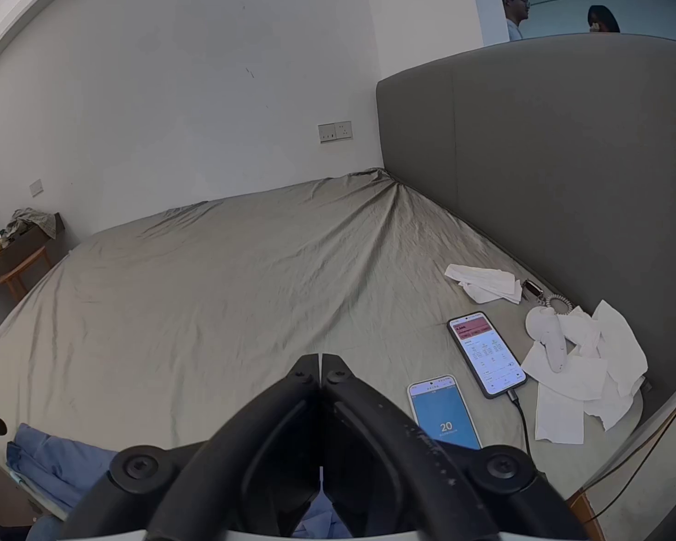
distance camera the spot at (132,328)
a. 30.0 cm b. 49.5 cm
b.

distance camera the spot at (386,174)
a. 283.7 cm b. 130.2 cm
b.

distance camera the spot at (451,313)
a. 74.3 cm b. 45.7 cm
b.

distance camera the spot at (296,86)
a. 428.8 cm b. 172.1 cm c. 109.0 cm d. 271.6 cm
c.

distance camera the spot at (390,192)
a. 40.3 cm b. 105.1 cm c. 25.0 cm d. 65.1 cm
b.

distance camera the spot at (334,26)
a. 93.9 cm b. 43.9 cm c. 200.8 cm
a.

